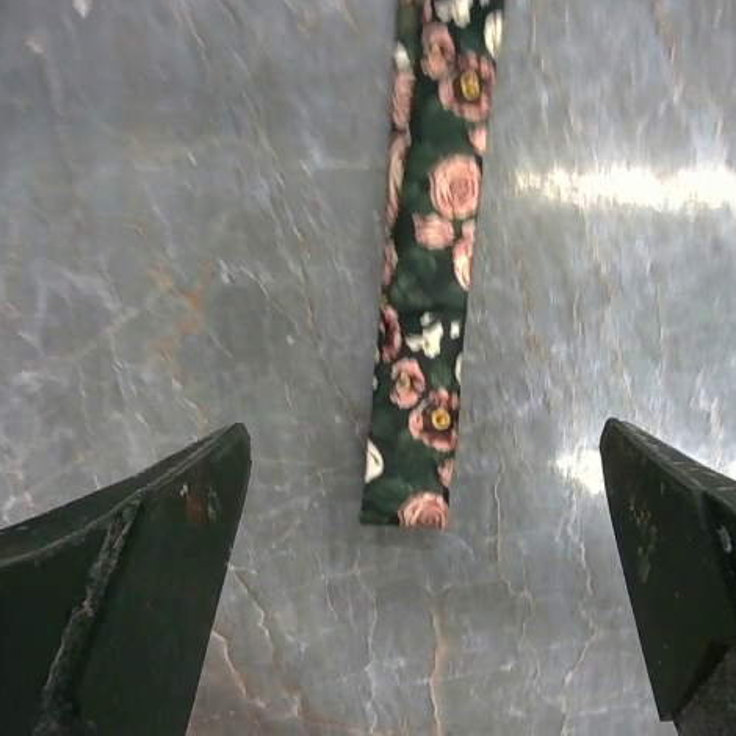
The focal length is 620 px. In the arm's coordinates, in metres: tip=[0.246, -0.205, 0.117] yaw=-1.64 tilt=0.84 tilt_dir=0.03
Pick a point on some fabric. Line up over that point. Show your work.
Fabric: at (448, 35)
Spot straight below the gripper: (453, 400)
Offset right in the image ≈ -0.002 m
Offset up in the image ≈ 0.142 m
Image right, in the arm's axes = (cos(yaw), sin(yaw)) = (cos(-1.64), sin(-1.64)) = (-0.069, -0.998)
Image up, in the arm's axes = (-sin(yaw), cos(yaw)) = (0.998, -0.069)
Move = offset right × image right + offset up × image up = -0.002 × (-0.069, -0.998) + 0.142 × (0.998, -0.069) = (0.142, -0.008) m
Target = tip + move = (0.246, -0.205) + (0.142, -0.008) = (0.388, -0.213) m
Distance to move = √(0.142² + (-0.008)²) = 0.142 m
Lined up before the move (within 0.02 m)? 0.142 ≥ 0.02, so no
